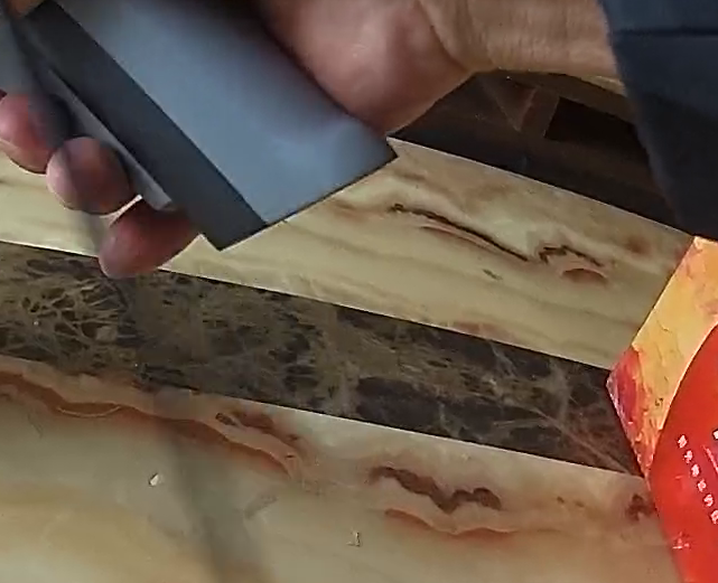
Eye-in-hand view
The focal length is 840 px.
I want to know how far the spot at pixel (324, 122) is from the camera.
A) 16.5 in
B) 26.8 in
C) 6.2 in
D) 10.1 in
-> C
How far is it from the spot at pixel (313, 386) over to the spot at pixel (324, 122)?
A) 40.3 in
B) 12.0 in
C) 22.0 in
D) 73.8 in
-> B
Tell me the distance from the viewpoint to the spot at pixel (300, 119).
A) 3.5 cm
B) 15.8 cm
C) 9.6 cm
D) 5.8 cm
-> B
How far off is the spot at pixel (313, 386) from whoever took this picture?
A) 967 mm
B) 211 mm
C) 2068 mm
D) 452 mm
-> D
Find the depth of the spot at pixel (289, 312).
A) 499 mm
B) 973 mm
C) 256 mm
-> A
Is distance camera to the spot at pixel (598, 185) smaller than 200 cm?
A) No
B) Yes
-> B
